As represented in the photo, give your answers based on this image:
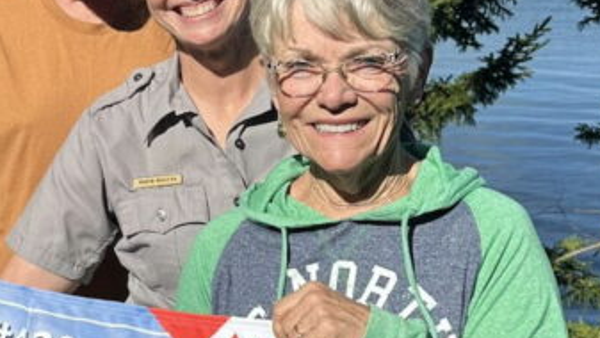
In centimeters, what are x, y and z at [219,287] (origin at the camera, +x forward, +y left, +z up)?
(222, 14, -20)

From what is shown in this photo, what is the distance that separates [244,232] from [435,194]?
33cm

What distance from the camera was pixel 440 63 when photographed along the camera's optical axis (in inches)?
1270

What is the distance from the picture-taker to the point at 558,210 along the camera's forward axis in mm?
26474

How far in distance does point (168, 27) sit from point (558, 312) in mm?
1065

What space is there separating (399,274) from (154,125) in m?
0.80

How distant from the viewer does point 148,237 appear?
8.63ft

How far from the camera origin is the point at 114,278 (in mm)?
3030

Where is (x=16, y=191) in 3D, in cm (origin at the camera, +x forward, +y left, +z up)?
(320, 71, -5)

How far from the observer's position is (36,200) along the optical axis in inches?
107

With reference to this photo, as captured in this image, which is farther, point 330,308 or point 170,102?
point 170,102

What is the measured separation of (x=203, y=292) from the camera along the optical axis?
88.5 inches

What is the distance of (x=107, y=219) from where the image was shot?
8.92 ft

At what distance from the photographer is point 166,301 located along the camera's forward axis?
103 inches

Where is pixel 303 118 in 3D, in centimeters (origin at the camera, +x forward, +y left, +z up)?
(214, 0, 8)

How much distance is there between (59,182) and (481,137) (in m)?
29.7

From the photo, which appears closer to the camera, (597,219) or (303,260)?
(303,260)

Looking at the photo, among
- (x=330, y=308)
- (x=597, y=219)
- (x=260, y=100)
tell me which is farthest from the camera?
(x=597, y=219)

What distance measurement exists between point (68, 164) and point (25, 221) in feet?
0.51

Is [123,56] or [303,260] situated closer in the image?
[303,260]

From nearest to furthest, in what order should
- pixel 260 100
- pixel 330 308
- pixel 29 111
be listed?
pixel 330 308 < pixel 260 100 < pixel 29 111

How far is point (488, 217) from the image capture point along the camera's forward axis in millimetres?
2038

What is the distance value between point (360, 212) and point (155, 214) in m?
0.65
